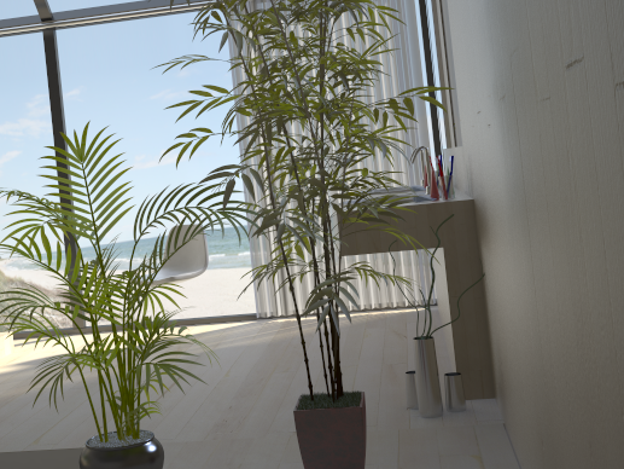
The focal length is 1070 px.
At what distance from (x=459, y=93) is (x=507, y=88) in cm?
190

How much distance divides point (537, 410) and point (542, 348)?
31 centimetres

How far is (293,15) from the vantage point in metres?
3.05

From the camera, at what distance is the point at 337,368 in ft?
10.6

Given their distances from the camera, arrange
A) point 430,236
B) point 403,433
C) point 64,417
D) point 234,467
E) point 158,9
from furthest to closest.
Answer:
point 158,9 > point 64,417 > point 430,236 > point 403,433 > point 234,467

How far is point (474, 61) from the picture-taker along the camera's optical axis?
3.40 metres

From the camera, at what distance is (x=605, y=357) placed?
161 cm

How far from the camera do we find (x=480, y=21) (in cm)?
302

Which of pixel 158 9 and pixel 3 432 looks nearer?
pixel 3 432

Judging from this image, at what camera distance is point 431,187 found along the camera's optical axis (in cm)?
445

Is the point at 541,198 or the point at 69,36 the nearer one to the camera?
the point at 541,198

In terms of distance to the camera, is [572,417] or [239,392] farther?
[239,392]

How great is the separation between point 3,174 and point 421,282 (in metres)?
11.3

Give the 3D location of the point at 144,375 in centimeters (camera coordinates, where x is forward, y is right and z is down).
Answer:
(540, -85, 71)

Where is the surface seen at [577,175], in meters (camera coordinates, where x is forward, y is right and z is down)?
(1.66, 0.40, -0.09)

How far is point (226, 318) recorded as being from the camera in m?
6.98

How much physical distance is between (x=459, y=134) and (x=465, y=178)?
0.27m

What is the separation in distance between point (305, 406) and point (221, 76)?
565 inches

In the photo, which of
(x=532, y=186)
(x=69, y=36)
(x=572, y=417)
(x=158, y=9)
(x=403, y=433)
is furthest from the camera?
(x=69, y=36)

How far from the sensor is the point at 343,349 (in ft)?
18.5

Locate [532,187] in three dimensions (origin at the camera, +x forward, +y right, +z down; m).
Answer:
(2.25, 0.45, -0.10)

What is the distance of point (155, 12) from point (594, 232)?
556 centimetres

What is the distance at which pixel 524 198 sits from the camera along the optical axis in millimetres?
2433
